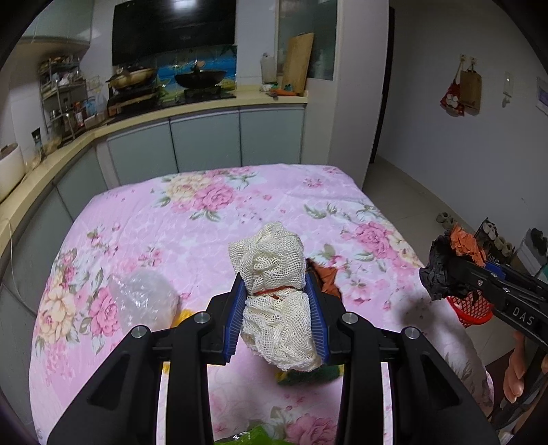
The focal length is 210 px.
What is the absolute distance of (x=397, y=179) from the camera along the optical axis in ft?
6.56

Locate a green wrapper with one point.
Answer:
[250, 437]

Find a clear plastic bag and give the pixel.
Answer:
(144, 301)

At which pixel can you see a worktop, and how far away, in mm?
(219, 246), 302 mm

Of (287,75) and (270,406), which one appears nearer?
(270,406)

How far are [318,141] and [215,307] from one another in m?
1.13

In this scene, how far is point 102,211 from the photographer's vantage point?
13.21 inches

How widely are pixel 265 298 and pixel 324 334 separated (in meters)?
0.04

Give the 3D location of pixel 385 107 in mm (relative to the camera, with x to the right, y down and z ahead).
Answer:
(1277, -1363, 1860)

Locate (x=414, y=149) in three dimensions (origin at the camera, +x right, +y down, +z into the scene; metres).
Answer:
(1.481, -0.818, 1.739)

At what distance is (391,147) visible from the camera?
2032 millimetres

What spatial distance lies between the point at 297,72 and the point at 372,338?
4.254 feet

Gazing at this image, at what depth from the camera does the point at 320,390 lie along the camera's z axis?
0.522 ft

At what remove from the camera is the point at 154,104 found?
897 mm

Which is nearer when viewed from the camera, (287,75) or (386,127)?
(287,75)

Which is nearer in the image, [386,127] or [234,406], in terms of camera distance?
[234,406]

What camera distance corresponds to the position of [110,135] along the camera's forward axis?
75.3 cm

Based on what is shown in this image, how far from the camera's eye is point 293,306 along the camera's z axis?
0.322ft

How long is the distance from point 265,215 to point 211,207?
9.9 centimetres

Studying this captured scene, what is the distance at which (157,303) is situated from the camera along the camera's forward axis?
6.21 inches
